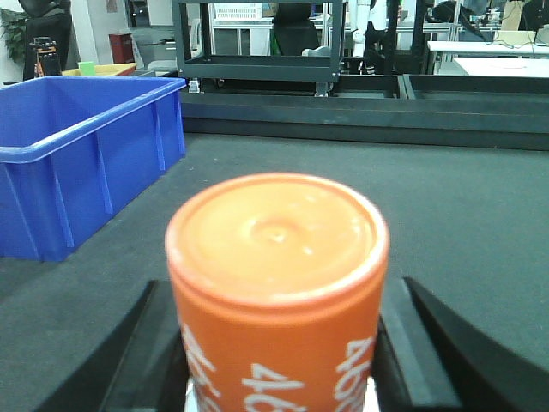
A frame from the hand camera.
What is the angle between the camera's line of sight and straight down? 62°
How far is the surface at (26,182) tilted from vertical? 0°
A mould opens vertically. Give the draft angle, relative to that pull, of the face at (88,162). 2°
